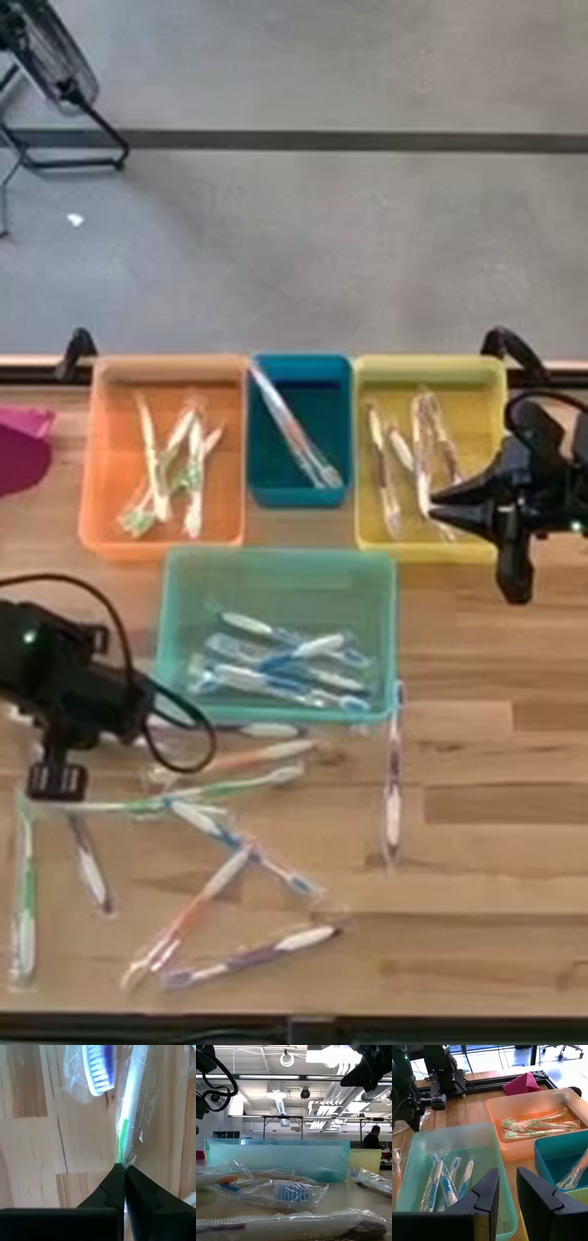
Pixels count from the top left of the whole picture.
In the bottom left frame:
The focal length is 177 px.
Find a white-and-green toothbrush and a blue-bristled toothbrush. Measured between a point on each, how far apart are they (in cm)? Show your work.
White-and-green toothbrush: at (129, 1105), depth ≈ 10.8 cm
Blue-bristled toothbrush: at (97, 1069), depth ≈ 9.6 cm
Gap across the image ≈ 2.5 cm
Depth gap = 10.8 − 9.6 = 1.2 cm
Distance = √(gap across the image² + depth gap²) = √(2.5² + 1.2²) = 2.8 cm
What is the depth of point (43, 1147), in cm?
11.5
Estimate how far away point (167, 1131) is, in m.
0.118
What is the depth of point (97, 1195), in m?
0.067
